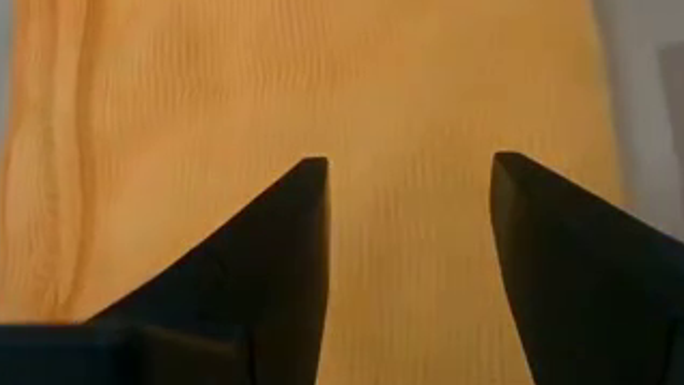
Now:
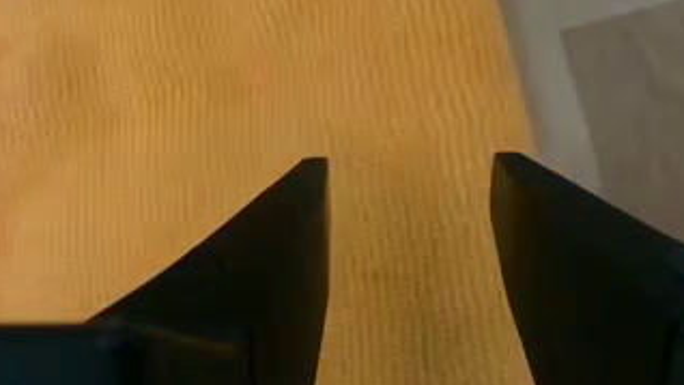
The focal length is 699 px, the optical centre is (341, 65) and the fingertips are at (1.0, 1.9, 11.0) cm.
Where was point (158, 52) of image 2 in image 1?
[270, 31]
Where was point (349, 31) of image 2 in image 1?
[448, 28]
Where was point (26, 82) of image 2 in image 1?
[151, 51]
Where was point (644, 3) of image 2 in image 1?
out of view
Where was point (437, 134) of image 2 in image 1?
[523, 137]
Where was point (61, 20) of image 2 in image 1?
out of view
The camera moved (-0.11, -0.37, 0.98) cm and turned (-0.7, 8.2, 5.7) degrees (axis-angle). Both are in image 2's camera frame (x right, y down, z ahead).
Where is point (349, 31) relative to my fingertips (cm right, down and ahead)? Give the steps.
Match in image 1: (448, 28)
Lens distortion: small, but the shift is too small to rely on once the turn is undone
Depth ≈ 14.9 cm
Right of the camera = (x - centre x) × depth / focal length = (349 - 341) × 14.9 / 699 = 0.2 cm
Down from the camera = (y - centre y) × depth / focal length = (31 - 65) × 14.9 / 699 = -0.7 cm
From the fingertips = (right, down, depth) - fingertips = (0.2, -0.7, 14.9) - (1.0, 1.9, 11.0) = (-0.8, -2.6, 3.9) cm
Is that point where the fingertips would close? no
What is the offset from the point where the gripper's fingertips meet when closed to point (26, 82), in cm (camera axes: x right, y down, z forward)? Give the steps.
Match in image 1: (151, 51)
Lens distortion: small
With the camera's turn undone = (151, 51) rotated by (0.7, -8.2, -5.7) degrees = (38, 67)
Disparity in y = 67 - 82 = -15 px
Pixels from centre = 67 - 65 = 2 px
Depth = (focal length × move down - pixels from centre × move ahead) / disparity = (699 × (-0.37) - 2 × 0.98) / (-15) = (-258.63 - 1.96) / (-15) = -260.59 / (-15) = 17.4 cm
Right of the camera = (x - centre x) × depth / focal length = (26 - 341) × 17.4 / 699 = -7.8 cm
Down from the camera = (y - centre y) × depth / focal length = (82 - 65) × 17.4 / 699 = 0.4 cm
From the fingertips = (right, down, depth) - fingertips = (-7.8, 0.4, 17.4) - (1.0, 1.9, 11.0) = (-8.8, -1.5, 6.4) cm
Is that point where the fingertips would close? no
